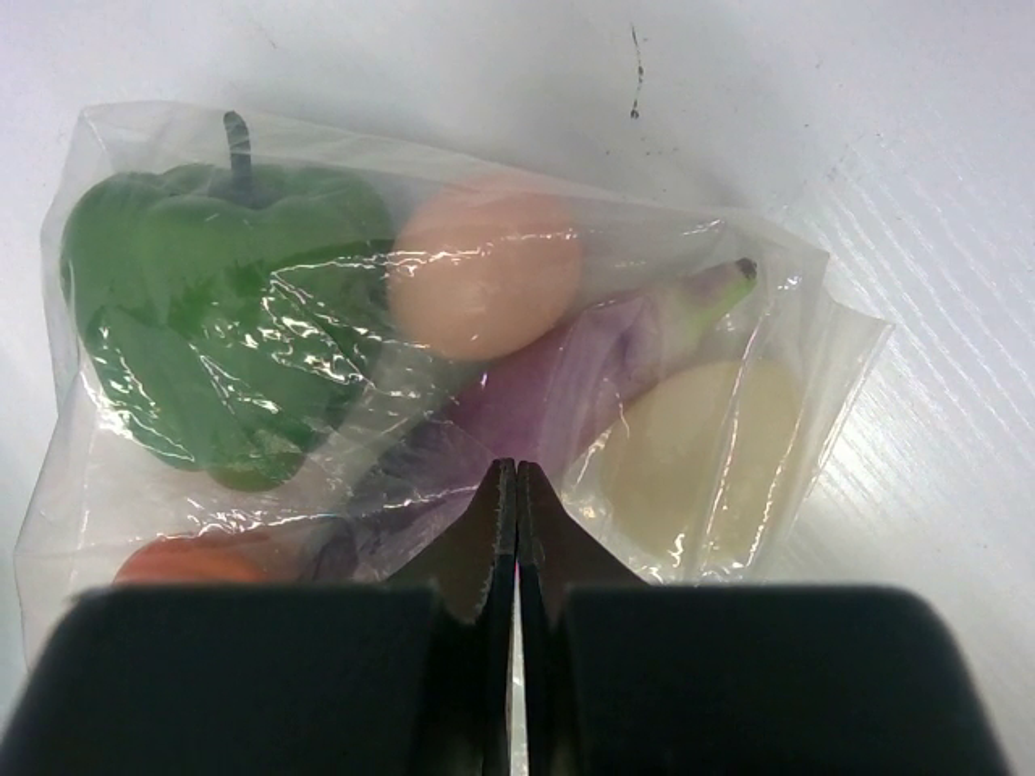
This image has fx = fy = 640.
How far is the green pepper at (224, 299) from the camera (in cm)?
15.8
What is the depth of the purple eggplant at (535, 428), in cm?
18.3
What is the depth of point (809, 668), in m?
0.032
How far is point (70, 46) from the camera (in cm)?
21.3
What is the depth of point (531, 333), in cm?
16.4
